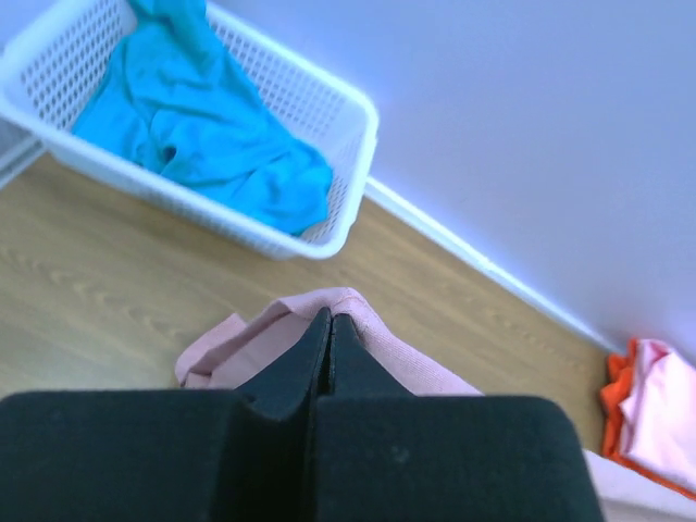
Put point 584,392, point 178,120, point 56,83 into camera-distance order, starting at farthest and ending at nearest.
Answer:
point 584,392
point 178,120
point 56,83

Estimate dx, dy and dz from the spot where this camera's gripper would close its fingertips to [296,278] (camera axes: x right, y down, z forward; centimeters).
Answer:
(-6.1, -0.3, 38.0)

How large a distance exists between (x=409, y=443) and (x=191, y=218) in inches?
19.19

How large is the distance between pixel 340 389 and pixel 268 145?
50.7cm

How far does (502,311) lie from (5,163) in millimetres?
665

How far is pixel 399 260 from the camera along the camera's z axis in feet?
2.022

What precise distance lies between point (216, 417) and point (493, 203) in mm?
626

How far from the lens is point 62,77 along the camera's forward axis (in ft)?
1.422

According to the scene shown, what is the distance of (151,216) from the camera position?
479 millimetres

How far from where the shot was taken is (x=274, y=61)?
1.762 feet

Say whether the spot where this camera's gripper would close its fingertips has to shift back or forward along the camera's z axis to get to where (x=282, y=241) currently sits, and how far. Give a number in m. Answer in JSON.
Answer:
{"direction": "forward", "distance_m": 0.272}

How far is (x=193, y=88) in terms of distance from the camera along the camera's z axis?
530 mm

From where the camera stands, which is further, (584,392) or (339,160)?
(584,392)

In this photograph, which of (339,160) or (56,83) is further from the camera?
(339,160)

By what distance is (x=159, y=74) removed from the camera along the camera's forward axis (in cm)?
51.3

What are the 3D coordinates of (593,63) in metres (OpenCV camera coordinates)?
(0.248, -0.207, 0.430)

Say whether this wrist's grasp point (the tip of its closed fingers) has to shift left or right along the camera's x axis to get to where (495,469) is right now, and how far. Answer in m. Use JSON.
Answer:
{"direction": "right", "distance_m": 0.017}

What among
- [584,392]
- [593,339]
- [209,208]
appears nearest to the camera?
[209,208]

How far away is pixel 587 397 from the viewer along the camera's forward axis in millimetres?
676

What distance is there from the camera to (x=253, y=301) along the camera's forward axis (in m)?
0.492

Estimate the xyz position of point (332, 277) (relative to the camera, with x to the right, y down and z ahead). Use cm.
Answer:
(-2.4, 1.5, 55.3)

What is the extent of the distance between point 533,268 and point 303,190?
0.405 m

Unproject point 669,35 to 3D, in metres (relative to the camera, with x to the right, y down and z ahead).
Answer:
(0.295, -0.214, 0.391)

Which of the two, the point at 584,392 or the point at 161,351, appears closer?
the point at 161,351

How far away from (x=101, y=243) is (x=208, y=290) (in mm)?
119

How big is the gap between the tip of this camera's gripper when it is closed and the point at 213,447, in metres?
0.116

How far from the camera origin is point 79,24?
435 mm
